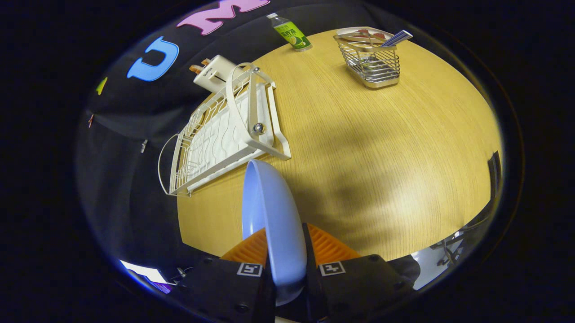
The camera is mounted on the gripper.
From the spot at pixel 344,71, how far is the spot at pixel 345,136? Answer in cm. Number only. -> 18.2
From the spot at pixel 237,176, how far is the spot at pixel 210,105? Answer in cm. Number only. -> 26.5
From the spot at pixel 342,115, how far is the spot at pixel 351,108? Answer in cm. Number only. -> 2.2
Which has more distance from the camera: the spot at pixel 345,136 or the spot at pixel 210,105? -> spot at pixel 210,105
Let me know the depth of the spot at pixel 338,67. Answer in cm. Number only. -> 23.8
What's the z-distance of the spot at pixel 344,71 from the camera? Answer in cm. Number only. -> 22.6
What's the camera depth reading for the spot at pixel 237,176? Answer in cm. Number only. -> 28.4
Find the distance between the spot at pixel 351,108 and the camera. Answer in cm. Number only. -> 20.1
